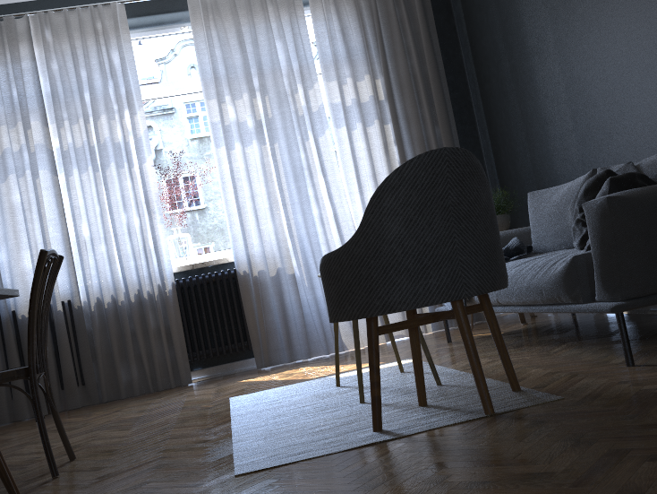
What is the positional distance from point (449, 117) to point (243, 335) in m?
2.25

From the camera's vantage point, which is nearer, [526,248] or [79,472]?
[79,472]

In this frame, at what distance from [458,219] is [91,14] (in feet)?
13.8

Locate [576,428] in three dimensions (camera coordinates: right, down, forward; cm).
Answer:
(62, 45, 198)

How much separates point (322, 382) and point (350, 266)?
1.76m

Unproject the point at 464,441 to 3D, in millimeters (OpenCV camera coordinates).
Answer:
(358, 512, 2089)

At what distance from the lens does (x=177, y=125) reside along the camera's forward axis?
6.13m

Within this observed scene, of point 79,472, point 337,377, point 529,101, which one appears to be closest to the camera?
point 79,472

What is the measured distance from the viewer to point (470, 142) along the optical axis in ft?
20.3

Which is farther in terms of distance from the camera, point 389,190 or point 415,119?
point 415,119

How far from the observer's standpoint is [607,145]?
4310mm

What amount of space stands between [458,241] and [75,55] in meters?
4.14

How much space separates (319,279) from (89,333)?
64.3 inches

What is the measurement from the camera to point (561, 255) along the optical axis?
3.29 m

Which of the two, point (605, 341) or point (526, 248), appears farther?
point (526, 248)

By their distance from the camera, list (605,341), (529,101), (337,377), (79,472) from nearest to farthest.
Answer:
(79,472)
(605,341)
(337,377)
(529,101)

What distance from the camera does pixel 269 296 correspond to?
573 centimetres

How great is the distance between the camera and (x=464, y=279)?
239 centimetres

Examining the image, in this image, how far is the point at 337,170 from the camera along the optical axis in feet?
19.2

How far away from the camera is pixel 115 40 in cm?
575

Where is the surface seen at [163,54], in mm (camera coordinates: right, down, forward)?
(-1274, -1487, 6157)

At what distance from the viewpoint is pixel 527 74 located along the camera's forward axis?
5.14 meters

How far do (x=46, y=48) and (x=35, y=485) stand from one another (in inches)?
147
